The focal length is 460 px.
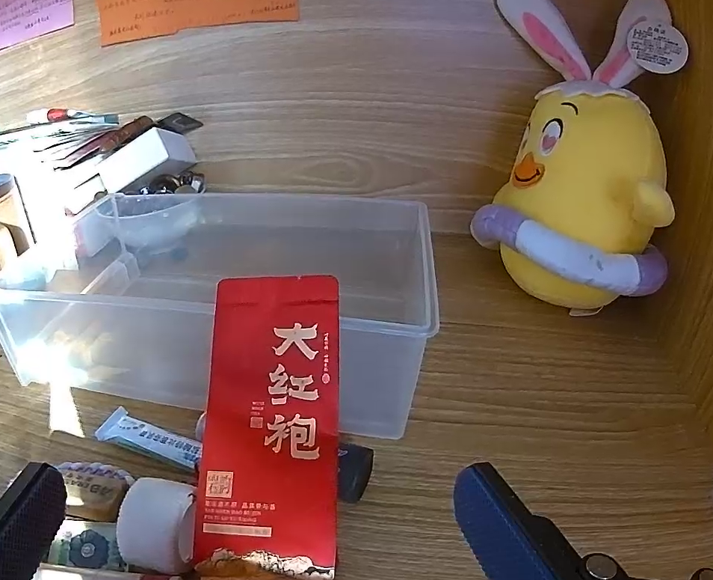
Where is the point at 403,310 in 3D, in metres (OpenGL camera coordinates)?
(0.035, -0.014, -0.340)

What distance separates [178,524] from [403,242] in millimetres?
249

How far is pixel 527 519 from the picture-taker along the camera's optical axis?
0.08m

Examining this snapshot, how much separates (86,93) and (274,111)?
8.42 inches

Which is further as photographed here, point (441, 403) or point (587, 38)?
point (587, 38)

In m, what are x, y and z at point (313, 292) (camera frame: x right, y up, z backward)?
(-0.018, -0.001, -0.196)

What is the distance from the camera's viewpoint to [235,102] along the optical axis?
41.6 centimetres

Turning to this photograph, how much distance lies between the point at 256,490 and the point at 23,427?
171mm

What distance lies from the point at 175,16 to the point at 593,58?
1.297ft

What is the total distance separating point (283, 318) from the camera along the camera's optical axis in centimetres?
19.2

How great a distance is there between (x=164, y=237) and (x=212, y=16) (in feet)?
0.73

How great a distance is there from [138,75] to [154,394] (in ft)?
1.13

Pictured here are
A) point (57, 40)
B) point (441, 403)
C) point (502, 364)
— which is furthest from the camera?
point (57, 40)

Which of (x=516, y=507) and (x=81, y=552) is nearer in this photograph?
(x=516, y=507)

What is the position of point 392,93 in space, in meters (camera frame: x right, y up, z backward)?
(0.039, 0.182, -0.404)

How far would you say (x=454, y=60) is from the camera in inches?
15.05

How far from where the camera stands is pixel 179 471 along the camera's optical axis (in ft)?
0.67

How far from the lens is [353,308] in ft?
1.10

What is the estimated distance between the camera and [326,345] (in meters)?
0.19

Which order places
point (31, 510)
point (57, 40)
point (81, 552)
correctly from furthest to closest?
1. point (57, 40)
2. point (81, 552)
3. point (31, 510)

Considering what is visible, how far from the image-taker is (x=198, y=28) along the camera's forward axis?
377mm

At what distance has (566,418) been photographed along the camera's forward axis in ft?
0.82

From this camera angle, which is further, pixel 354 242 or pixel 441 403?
pixel 354 242
